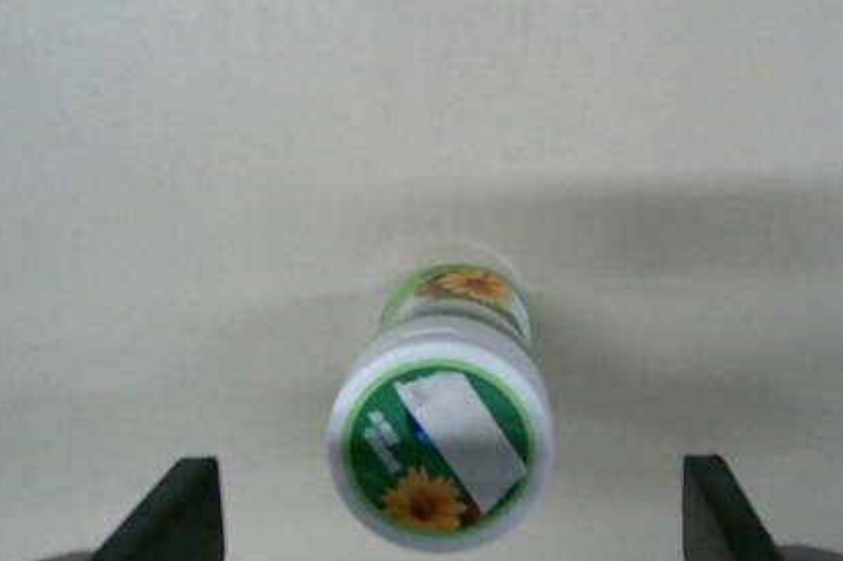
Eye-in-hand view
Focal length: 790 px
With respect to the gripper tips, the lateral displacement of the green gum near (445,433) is 0.4 centimeters left.
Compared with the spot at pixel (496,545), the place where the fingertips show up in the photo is higher.
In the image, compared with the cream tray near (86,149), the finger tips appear lower.
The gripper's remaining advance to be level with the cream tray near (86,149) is 11.0 centimeters.
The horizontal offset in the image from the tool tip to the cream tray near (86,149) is 12.9 centimeters left.
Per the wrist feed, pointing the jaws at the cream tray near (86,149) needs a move up.
